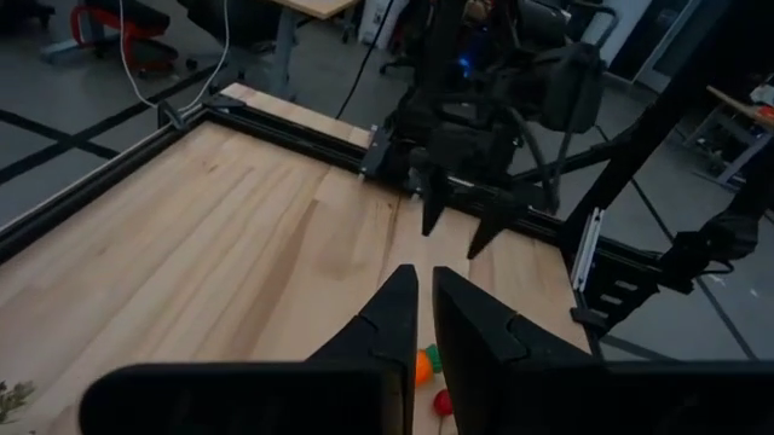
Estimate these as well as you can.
Prompt: Hey, is the orange ball seen at (428,366) within 60 cm of your fingertips right now?
A. No B. Yes
Response: B

